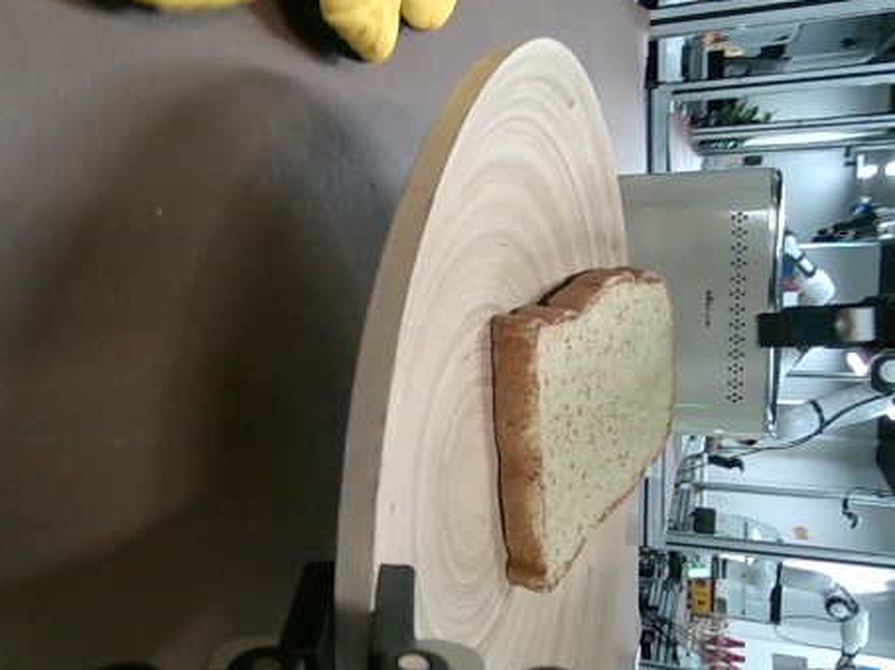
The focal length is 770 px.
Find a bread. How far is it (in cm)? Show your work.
Pixel: (584, 359)
Endpoints: (580, 274), (590, 530)
Apparent size = sqrt((590 - 580)**2 + (530 - 274)**2) = 256 px
Physical size ~ 10.1 cm
Distance = focal length * physical size / apparent size = 770 * 10.1 / 256 = 30.4 cm
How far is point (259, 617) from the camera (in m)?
0.232
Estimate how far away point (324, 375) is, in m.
0.270
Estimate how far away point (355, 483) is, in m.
0.143
